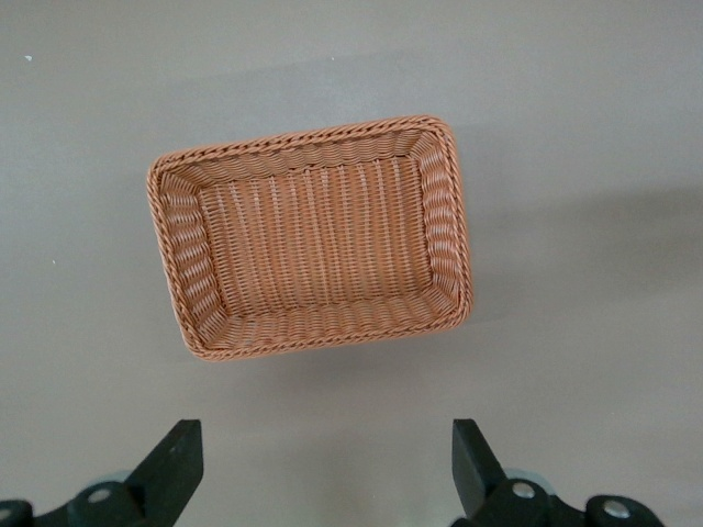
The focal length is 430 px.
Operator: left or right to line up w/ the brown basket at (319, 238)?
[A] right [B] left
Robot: [B]
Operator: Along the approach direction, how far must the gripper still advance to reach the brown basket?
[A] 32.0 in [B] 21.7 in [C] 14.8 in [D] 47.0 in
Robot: [C]
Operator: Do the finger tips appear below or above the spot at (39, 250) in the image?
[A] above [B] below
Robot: [B]
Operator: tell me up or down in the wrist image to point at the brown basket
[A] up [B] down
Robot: [A]
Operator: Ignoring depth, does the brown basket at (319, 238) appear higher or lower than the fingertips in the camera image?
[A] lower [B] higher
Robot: [B]
